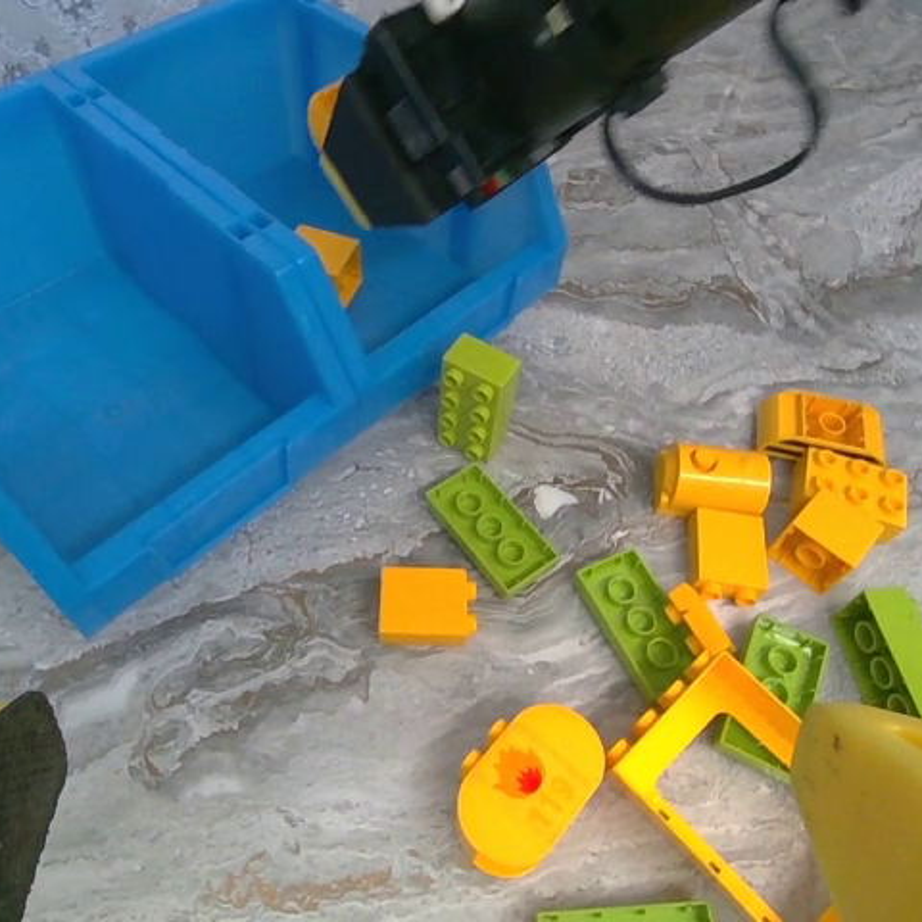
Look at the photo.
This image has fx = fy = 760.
In the camera image, with column numbers increasing leftward, does the lime green brick @ <901, 673> have a larger or smaller column number than the gripper?
=> smaller
Between the lime green lego @ <479, 373> and the lime green brick @ <901, 673>, which would max() with key set to pixel x return, the lime green lego @ <479, 373> or the lime green brick @ <901, 673>?
=> the lime green brick
Which half of the picture would contain the part of the blue tray @ <89, 312>, left or right, after a flip that keeps the top and bottom edges where they are?
=> right
